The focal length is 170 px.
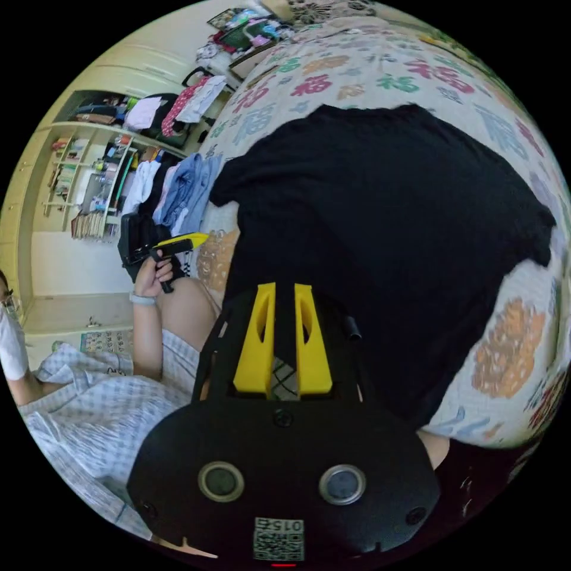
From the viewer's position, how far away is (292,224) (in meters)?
0.250

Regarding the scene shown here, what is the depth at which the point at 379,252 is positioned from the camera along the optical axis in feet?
0.599

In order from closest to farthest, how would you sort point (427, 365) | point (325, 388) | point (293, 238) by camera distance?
1. point (325, 388)
2. point (427, 365)
3. point (293, 238)

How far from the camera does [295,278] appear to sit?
0.818ft

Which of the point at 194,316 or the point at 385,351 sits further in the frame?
the point at 194,316

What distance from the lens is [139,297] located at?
0.870 feet

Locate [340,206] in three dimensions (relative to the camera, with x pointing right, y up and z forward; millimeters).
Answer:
(76, 117, 207)

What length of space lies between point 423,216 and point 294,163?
0.710 feet

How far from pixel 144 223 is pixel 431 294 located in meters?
0.568

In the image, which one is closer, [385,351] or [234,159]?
[385,351]

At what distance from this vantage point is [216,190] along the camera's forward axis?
0.353 meters

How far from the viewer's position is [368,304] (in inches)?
7.55

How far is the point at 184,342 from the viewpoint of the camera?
12.61 inches

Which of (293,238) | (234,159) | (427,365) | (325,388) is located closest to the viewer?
(325,388)

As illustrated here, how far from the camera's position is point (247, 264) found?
0.308 m

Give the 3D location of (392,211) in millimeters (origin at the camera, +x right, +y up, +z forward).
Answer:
(133, 99, 170)

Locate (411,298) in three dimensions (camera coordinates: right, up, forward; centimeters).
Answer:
(14.8, -1.0, 16.3)

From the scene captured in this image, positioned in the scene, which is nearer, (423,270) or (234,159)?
(423,270)

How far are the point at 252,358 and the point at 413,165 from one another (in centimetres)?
28.2

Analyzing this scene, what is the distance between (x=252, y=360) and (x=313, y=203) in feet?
0.768

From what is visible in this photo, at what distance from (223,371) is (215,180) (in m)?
0.466

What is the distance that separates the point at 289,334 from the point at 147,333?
307 millimetres

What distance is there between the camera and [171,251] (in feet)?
0.870
